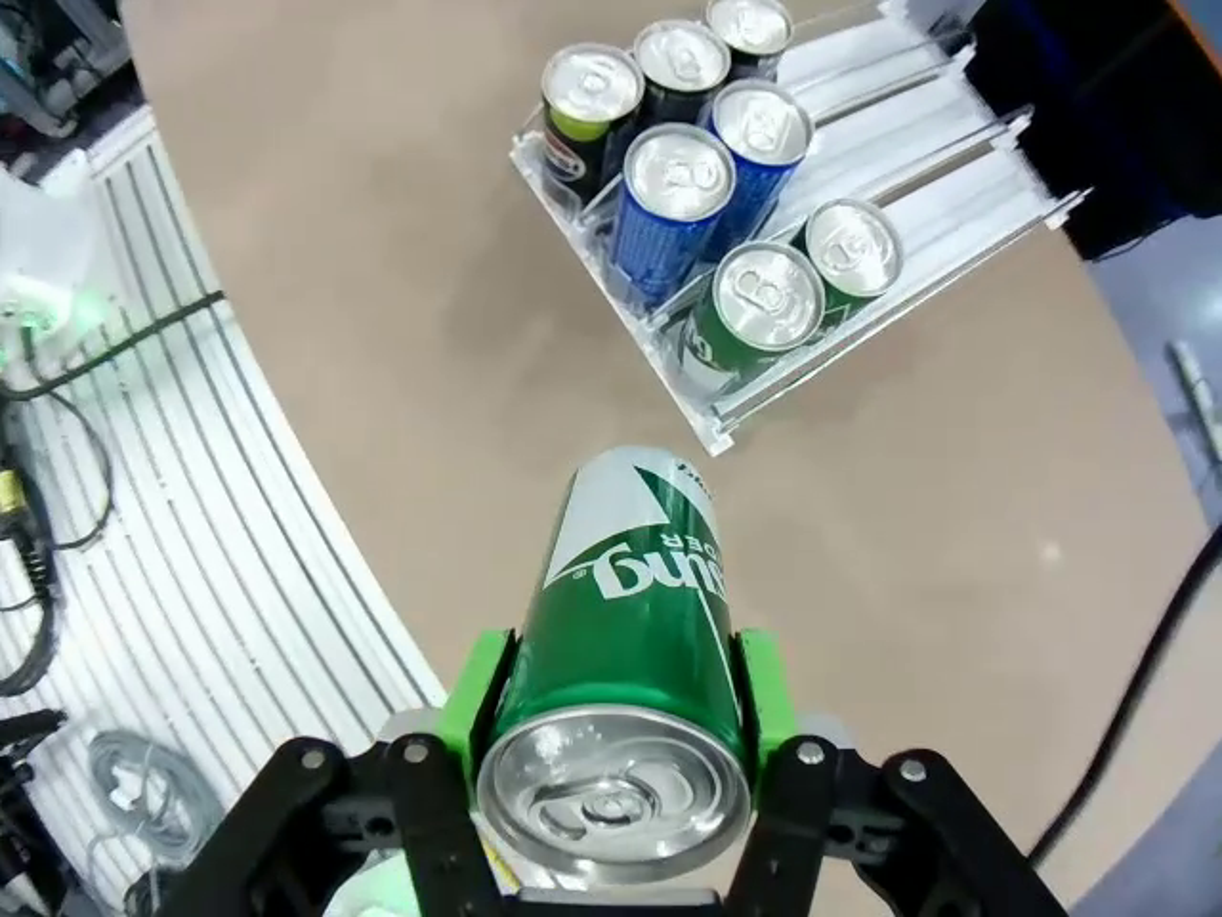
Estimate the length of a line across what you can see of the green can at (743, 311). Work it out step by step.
Real size ≈ 4.6 cm
Endpoints: (716, 272), (774, 357)
Size in pixels = √((774 - 716)² + (357 - 272)²) = 103 px
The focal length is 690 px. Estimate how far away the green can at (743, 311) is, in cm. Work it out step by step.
Distance = focal length · real size / size in pixels = 690 · 4.6 / 103 = 30.8 cm
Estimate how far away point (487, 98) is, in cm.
44.2
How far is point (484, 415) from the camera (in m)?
0.424
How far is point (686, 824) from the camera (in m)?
0.108
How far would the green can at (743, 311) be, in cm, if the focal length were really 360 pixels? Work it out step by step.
Distance = focal length · real size / size in pixels = 360 · 4.6 / 103 = 16.1 cm
